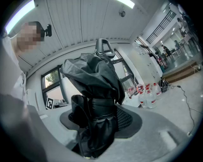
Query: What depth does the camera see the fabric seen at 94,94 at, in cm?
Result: 8.5
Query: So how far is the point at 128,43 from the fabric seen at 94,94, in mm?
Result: 3376
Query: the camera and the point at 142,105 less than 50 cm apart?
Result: no
